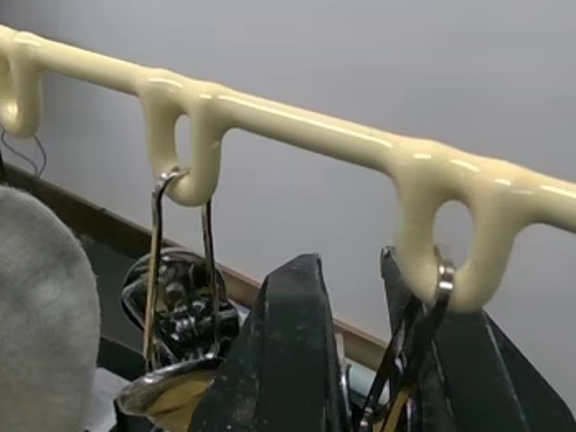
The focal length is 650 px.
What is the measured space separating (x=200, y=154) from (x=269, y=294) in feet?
0.073

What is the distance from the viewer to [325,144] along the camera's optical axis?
7.6 cm

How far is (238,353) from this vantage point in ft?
0.237

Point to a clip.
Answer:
[405,378]

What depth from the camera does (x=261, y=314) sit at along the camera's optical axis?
0.077 m

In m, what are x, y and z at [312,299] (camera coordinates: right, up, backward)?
(0.003, -0.010, -0.079)

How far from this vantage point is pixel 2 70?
0.096m

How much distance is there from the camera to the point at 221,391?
0.068 meters

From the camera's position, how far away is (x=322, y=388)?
0.067 m

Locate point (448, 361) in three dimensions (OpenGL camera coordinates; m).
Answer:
(0.017, -0.016, -0.070)

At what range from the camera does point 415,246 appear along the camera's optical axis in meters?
0.071

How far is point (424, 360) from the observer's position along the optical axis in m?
0.072
